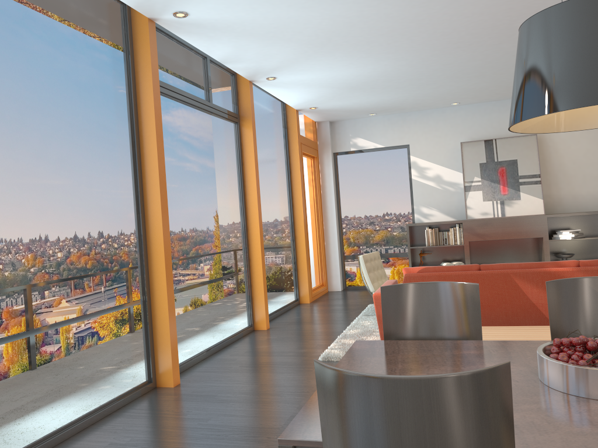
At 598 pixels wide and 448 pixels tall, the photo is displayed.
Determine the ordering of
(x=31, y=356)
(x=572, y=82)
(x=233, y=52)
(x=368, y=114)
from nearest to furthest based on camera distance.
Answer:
(x=572, y=82)
(x=31, y=356)
(x=233, y=52)
(x=368, y=114)

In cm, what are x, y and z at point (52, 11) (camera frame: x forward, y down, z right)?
(360, -144, -171)

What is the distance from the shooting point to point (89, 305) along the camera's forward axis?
147 inches

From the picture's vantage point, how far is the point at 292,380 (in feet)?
14.2

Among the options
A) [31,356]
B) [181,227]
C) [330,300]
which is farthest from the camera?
[330,300]

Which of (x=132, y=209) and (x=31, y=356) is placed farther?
(x=132, y=209)

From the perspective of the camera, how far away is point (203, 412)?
374 centimetres

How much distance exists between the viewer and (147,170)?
174 inches

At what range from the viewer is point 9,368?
10.0 feet

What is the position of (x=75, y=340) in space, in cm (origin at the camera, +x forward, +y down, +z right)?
(359, 84, -155)

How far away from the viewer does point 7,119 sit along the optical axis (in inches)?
125

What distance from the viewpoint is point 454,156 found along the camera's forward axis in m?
9.04

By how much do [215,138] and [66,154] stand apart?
244cm

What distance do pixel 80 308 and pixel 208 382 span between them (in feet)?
4.40

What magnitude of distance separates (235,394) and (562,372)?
2.91 metres

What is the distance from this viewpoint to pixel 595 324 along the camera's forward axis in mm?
2416

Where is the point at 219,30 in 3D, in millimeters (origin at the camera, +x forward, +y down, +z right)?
(4785, -1752, -731)

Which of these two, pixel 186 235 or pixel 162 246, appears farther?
pixel 186 235

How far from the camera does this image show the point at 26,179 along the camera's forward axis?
3282 mm

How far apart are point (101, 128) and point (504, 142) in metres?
6.83

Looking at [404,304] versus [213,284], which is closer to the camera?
[404,304]

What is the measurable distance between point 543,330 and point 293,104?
518 cm

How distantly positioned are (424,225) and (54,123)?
6782 mm
